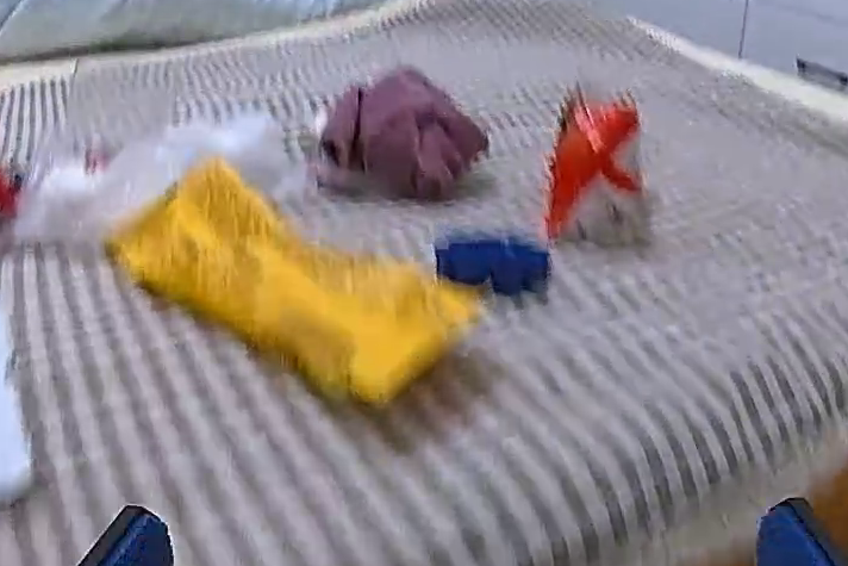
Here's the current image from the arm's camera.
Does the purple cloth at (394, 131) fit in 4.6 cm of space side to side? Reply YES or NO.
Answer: NO
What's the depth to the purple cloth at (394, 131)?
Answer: around 43.9 cm
